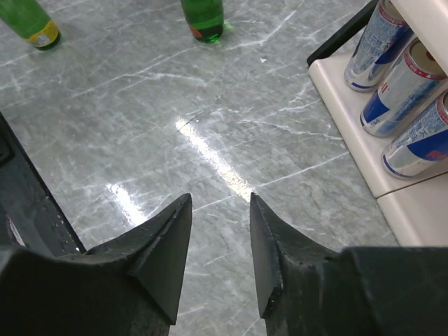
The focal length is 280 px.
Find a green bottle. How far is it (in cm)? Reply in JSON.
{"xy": [204, 14], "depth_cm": 44.9}
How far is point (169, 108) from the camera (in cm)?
46.8
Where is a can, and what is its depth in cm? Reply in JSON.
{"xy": [416, 75], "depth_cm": 27.5}
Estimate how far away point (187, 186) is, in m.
0.418
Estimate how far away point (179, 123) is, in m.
0.456
